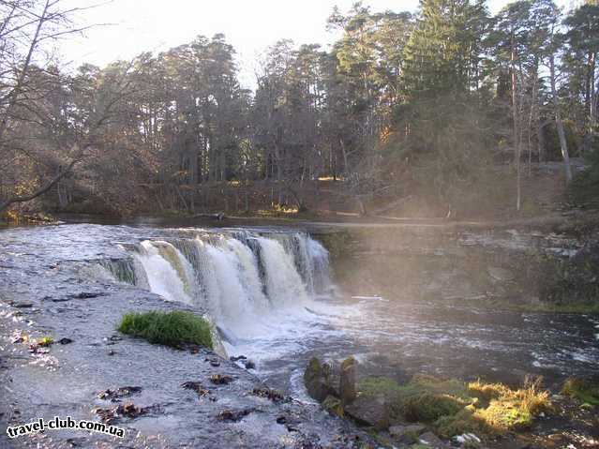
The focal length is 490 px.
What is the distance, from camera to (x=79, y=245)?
50.0 ft

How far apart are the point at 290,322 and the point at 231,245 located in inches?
139

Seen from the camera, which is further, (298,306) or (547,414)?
(298,306)

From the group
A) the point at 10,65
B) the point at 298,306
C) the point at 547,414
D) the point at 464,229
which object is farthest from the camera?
the point at 464,229

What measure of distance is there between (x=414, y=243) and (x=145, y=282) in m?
12.6

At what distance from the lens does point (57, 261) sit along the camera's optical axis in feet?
39.9

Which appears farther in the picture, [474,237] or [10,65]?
[474,237]

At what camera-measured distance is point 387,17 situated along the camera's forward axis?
38.3 metres

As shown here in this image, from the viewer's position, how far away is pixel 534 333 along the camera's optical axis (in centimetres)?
1509

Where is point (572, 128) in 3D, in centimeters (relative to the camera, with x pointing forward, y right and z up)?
(3496, 1961, 688)

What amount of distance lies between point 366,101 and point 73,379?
115 feet

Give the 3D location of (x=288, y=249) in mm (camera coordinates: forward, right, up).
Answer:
(19609, -453, -1020)

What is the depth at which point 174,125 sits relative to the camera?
34.9 meters

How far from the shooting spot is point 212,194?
39.2 metres

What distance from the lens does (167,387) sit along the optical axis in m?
5.04

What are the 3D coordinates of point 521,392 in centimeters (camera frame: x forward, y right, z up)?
(963, 440, -332)

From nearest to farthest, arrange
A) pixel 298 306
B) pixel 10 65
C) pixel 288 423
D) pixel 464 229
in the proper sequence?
pixel 288 423 < pixel 10 65 < pixel 298 306 < pixel 464 229

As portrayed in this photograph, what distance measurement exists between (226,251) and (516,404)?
10112 mm

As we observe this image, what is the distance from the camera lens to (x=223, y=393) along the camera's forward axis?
199 inches

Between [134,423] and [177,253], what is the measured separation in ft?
34.3

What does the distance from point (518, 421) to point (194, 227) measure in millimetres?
19158

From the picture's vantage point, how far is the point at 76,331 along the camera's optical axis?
21.8ft

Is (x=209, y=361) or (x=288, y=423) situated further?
(x=209, y=361)
